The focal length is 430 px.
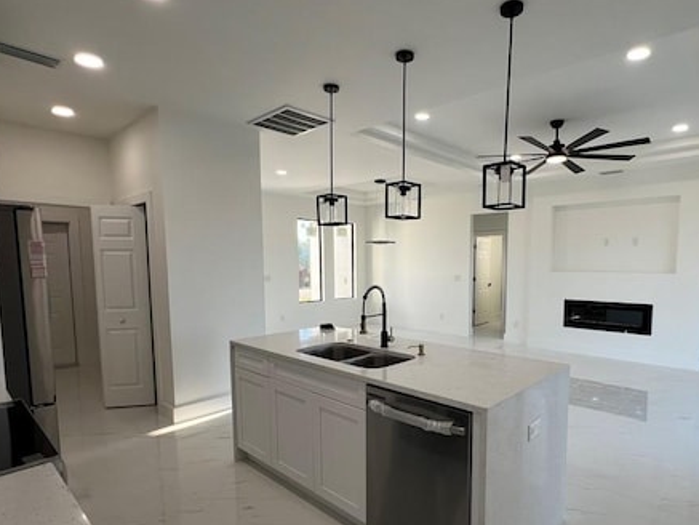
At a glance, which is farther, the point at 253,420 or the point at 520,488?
the point at 253,420

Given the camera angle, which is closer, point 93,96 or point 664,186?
point 93,96

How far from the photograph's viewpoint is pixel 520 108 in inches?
155

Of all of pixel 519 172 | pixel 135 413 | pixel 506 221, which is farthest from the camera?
pixel 506 221

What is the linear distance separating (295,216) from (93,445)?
5.53m

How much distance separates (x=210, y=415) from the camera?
4.15 m

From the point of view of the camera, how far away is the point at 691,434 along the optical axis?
3170mm

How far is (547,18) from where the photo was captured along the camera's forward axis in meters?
2.29

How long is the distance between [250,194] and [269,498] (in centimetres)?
287

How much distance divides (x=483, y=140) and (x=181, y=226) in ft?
11.2

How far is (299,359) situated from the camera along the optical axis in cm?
250

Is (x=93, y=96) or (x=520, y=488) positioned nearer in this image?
(x=520, y=488)

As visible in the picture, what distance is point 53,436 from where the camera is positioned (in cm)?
306

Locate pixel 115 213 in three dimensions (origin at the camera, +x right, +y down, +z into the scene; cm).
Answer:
(-213, -42, 440)

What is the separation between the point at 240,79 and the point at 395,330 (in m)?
6.04

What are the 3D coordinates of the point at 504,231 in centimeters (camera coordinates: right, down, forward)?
(289, -55, 772)

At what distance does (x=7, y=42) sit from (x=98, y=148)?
211cm

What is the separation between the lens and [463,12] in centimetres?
231

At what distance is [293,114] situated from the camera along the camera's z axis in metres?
4.01

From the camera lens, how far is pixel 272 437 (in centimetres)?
277

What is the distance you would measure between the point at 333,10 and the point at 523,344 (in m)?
5.98

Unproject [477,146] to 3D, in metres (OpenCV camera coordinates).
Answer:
(1.63, -1.42, 5.38)

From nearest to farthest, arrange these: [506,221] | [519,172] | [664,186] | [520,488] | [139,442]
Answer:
[520,488]
[519,172]
[139,442]
[664,186]
[506,221]
